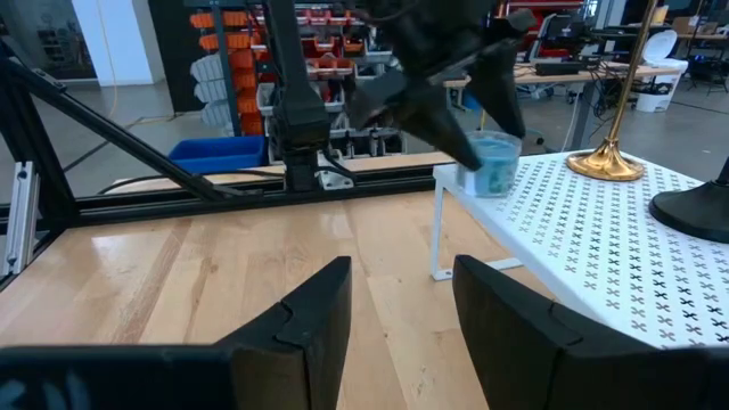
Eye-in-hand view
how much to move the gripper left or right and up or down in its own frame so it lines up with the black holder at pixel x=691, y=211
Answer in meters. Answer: Right 0.222 m, down 0.039 m.
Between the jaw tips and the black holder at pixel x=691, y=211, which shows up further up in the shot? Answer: The black holder at pixel x=691, y=211.
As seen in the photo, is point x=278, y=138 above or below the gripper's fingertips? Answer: Above.
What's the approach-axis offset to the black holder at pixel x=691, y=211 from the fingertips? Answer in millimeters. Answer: 146 mm.
